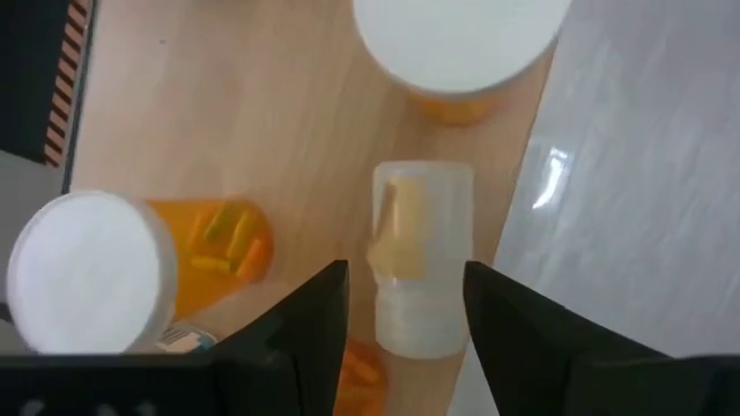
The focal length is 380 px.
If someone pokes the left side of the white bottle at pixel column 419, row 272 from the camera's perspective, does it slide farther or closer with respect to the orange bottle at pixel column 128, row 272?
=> farther
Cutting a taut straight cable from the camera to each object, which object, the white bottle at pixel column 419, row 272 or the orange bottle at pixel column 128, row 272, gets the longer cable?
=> the white bottle
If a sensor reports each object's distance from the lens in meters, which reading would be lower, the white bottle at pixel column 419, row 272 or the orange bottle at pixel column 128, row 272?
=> the orange bottle
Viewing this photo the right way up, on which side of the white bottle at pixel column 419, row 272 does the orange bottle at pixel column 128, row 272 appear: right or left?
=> left
